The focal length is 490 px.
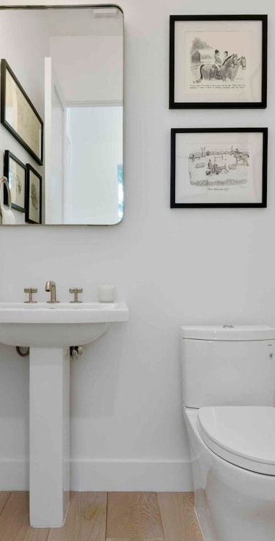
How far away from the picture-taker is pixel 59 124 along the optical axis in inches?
80.2

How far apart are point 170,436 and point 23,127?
4.59 ft

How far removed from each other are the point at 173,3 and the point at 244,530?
1950mm

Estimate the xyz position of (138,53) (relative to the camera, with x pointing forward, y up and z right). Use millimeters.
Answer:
(2043, 875, 7)

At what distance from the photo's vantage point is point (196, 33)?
6.63 ft

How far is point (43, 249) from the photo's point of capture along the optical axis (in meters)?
2.04

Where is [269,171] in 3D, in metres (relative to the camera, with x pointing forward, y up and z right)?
(2.02, 0.41, 0.54)

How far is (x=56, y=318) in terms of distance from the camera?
1562 millimetres

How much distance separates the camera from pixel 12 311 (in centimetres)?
157

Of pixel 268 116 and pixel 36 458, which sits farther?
pixel 268 116

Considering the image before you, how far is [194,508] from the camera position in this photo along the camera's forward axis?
1813mm

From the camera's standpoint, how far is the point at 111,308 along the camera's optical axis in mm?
1714

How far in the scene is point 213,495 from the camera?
146 centimetres

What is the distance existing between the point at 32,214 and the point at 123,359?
69 cm

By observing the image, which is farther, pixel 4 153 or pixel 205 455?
pixel 4 153

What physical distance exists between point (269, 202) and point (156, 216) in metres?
0.47

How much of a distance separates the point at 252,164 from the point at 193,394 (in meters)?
0.95

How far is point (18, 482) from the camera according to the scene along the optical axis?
6.60ft

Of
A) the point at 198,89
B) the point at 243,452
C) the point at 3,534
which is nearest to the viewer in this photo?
the point at 243,452

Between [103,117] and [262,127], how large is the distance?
65 centimetres

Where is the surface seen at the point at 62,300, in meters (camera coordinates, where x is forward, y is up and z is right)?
(2.03, -0.13, -0.30)

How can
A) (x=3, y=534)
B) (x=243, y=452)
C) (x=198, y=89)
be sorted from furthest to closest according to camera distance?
1. (x=198, y=89)
2. (x=3, y=534)
3. (x=243, y=452)
